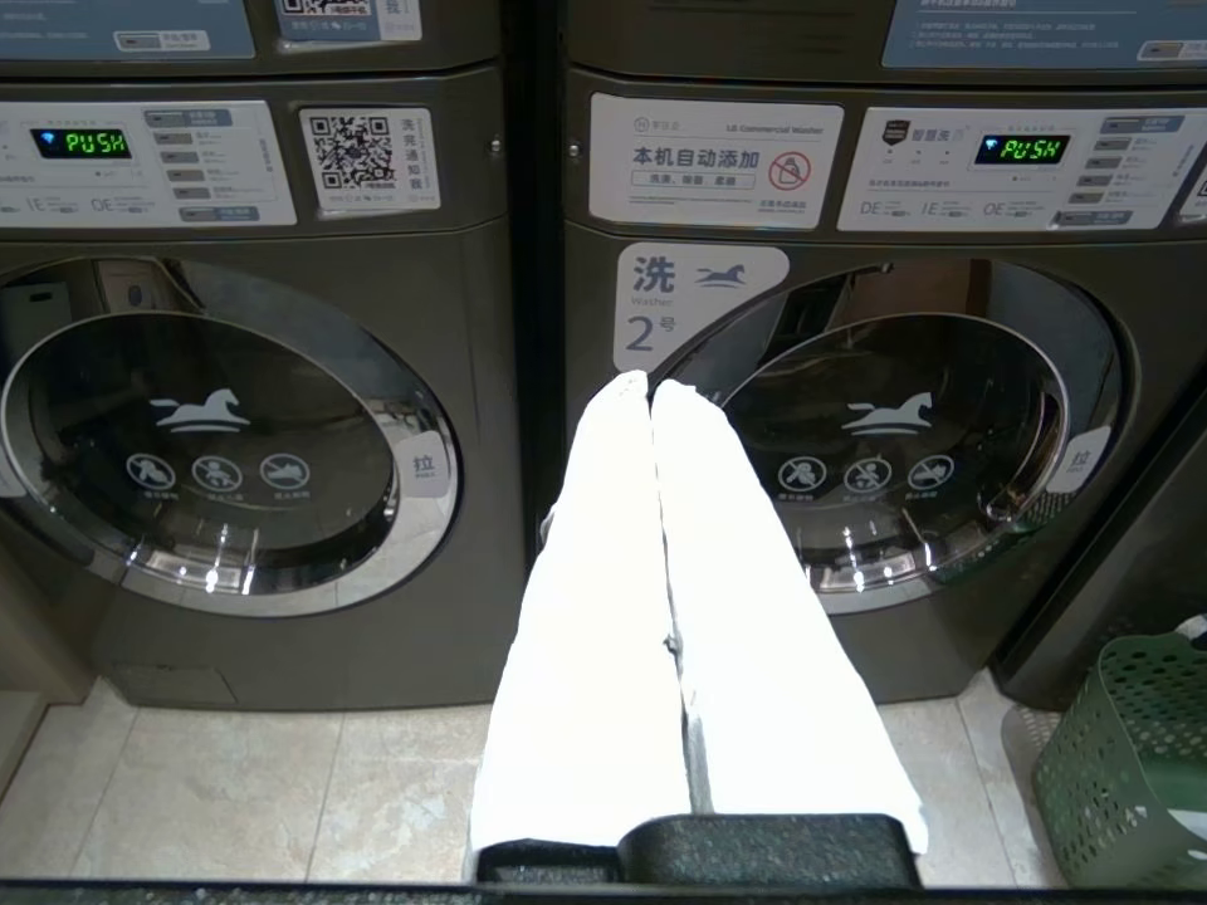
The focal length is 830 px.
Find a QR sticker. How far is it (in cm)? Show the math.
Pixel: (369, 146)
Edge pixels: (310, 160), (433, 158)
Apparent span = sqrt((433 - 310)^2 + (160 - 158)^2) = 123 px
True span: about 9.8 cm
Depth = focal length * true span / apparent span = 830 * 9.8 / 123 = 66.1 cm
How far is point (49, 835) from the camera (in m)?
1.19
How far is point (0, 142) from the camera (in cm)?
63.5
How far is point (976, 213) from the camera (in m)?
0.69
